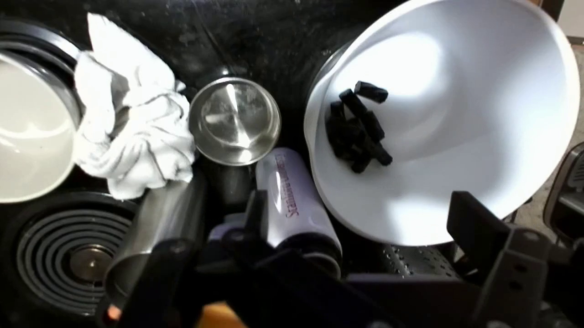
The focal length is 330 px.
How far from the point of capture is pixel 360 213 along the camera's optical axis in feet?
1.26

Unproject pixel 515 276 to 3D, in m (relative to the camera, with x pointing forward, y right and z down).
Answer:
(0.088, 0.058, 0.029)

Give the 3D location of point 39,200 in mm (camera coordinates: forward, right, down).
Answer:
(427, -325, 44)

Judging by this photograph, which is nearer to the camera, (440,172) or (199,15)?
(199,15)

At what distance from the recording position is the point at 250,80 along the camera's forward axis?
39.2 cm

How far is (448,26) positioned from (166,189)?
36.9 centimetres

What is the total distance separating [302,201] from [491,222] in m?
0.21

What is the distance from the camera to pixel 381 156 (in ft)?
1.41

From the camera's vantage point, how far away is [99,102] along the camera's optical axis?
32.2 cm

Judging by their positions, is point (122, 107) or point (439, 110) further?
point (439, 110)

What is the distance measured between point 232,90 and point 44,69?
0.19 m

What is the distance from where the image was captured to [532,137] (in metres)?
0.38

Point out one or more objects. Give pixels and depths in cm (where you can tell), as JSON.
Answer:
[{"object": "steel cup", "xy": [235, 121], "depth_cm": 42.4}, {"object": "coral handle", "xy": [114, 313]}, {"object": "bottle", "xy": [296, 196], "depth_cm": 33.4}, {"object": "cloth", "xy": [137, 123], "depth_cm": 34.2}, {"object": "white bowl", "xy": [438, 136], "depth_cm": 45.4}]

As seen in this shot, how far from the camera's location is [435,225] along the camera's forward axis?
394 mm

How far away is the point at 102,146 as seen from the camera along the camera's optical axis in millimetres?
324

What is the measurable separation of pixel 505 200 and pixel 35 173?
0.52 m

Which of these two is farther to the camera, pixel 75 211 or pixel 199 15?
pixel 75 211

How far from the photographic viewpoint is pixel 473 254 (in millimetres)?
137
